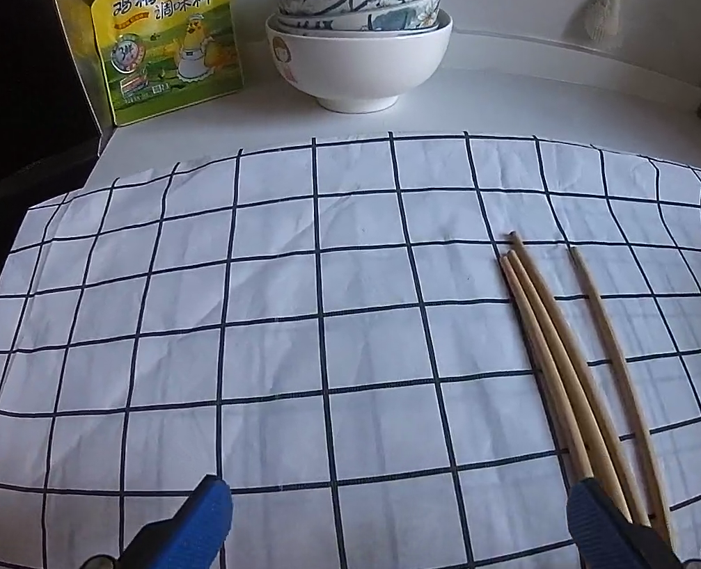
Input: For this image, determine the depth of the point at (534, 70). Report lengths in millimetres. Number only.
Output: 373
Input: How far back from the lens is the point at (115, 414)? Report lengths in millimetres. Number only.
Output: 170
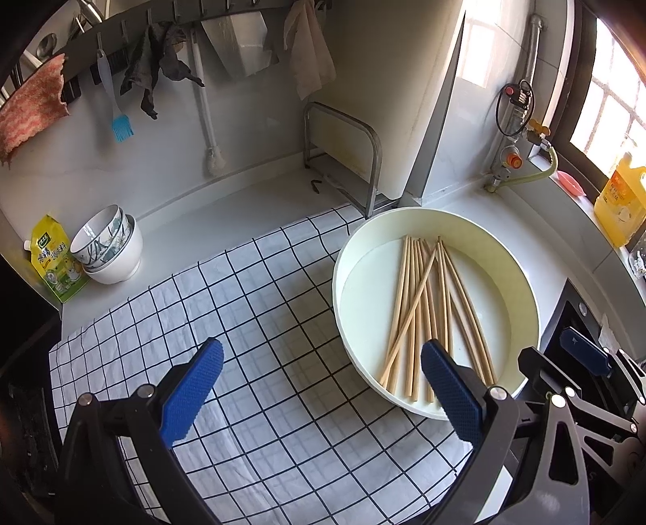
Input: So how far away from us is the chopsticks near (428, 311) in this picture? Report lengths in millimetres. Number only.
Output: 294
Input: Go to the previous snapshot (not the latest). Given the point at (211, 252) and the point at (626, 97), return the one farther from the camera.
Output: point at (626, 97)
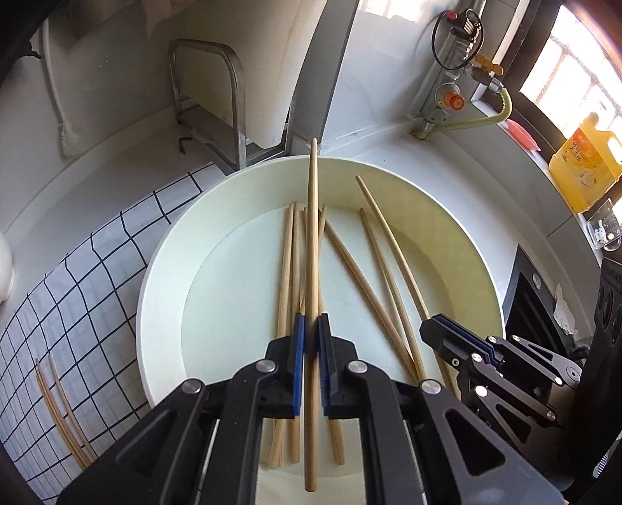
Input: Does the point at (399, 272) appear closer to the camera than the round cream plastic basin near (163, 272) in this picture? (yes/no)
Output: No
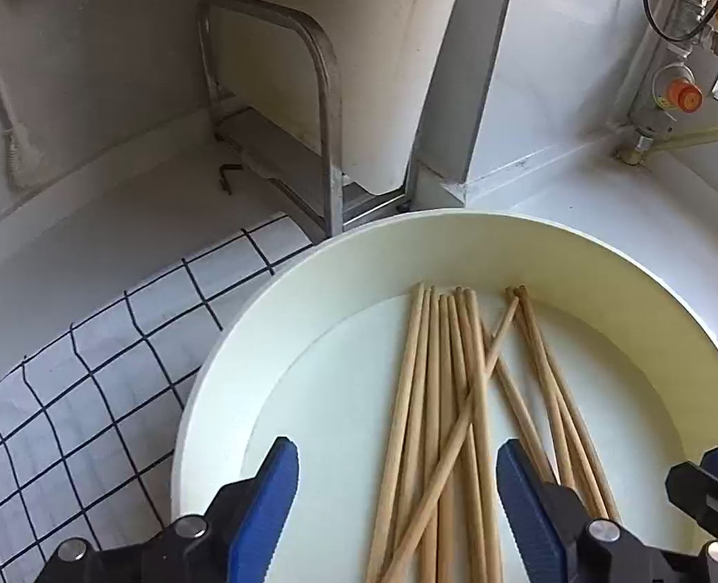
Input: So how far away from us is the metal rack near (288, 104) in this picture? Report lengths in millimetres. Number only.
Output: 270
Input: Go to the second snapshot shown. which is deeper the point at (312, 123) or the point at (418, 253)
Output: point at (312, 123)
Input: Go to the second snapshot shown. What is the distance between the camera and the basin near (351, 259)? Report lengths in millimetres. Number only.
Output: 319
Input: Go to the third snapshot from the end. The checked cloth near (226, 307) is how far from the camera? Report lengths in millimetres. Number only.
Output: 329
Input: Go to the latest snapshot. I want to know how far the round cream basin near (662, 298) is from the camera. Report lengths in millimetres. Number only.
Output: 202
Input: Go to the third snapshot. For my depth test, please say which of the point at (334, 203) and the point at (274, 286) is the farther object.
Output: point at (334, 203)
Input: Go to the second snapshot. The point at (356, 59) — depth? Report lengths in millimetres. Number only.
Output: 280
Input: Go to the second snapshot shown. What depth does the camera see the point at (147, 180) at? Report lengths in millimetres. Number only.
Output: 352
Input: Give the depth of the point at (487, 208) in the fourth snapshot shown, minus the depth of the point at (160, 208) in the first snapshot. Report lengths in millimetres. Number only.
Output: 80
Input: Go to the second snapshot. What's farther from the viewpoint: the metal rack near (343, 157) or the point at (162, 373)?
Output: metal rack near (343, 157)
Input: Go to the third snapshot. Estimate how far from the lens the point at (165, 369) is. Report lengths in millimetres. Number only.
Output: 121
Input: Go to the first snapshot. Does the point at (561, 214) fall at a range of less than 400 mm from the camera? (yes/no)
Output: Yes
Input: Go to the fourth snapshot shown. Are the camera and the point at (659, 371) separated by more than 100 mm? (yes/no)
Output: Yes
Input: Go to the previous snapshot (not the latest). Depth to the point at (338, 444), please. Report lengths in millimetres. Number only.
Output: 141
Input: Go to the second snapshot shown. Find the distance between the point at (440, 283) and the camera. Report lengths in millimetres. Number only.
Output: 315
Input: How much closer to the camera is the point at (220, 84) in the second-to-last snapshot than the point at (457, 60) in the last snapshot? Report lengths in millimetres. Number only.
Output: 59
